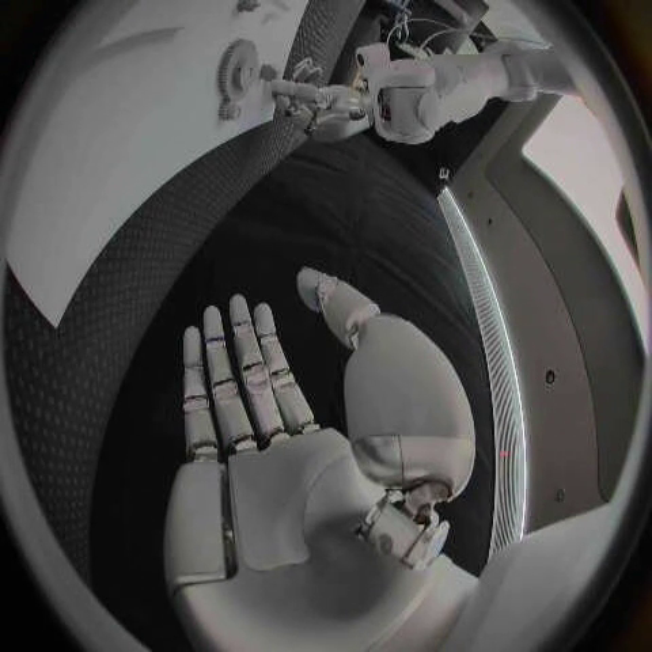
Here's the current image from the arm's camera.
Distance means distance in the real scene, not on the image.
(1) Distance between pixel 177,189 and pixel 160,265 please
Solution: 7.5 cm
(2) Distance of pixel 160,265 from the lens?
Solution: 16.5 cm
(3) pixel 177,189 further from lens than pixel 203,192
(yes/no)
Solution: no
